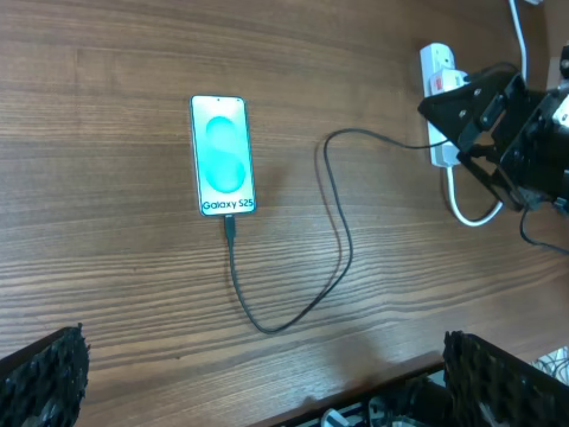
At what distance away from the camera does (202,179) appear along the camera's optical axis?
1.480 ft

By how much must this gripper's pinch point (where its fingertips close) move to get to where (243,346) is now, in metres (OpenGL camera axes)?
(-0.046, -0.128, -0.368)

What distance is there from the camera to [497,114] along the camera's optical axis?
1.017 ft

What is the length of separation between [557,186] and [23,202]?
18.47 inches

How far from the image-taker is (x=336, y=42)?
57.6 cm

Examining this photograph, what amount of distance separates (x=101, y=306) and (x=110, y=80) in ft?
0.80

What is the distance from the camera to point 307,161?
0.53 meters

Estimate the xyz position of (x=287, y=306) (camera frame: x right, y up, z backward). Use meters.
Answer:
(0.003, -0.120, -0.497)

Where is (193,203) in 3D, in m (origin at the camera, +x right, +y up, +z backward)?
(-0.107, 0.012, -0.449)

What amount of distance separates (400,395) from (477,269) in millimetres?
277

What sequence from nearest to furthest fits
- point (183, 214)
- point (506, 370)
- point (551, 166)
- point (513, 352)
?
point (506, 370) < point (551, 166) < point (183, 214) < point (513, 352)

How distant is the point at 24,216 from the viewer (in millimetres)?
365

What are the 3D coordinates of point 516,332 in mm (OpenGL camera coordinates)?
(432, -222, -723)

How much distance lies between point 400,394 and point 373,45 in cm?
52.6

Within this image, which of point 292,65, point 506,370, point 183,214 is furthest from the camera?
point 292,65

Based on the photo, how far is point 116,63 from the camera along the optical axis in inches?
16.58

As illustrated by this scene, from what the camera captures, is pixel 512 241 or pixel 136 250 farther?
pixel 512 241

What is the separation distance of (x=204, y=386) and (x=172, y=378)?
3.9cm

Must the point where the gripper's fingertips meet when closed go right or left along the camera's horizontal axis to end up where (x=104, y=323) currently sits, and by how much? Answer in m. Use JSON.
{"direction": "left", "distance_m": 0.183}

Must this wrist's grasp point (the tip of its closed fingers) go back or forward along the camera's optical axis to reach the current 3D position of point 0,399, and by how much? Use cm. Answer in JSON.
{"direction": "back", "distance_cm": 3.0}

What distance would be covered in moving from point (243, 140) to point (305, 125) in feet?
0.34

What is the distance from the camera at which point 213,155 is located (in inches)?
18.09

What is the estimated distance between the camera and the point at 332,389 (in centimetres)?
51.9

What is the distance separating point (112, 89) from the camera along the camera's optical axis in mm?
416

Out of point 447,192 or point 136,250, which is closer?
point 136,250

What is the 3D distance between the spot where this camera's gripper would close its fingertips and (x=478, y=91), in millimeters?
307

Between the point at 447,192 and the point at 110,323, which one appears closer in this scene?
the point at 110,323
